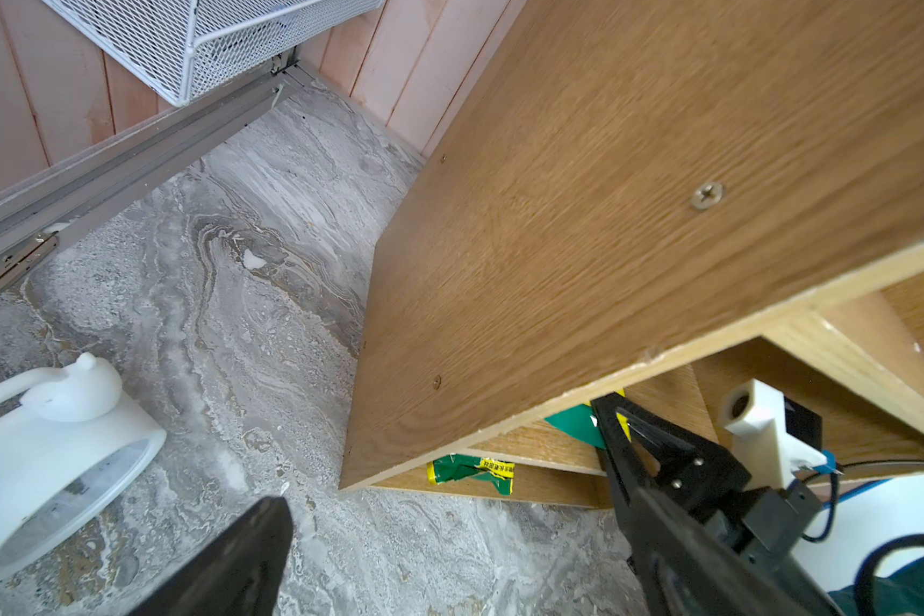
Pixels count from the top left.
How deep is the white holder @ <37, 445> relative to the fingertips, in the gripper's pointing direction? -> 57 mm
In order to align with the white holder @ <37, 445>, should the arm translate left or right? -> left
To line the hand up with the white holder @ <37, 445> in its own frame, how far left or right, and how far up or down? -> left by 194 mm, down by 41 mm
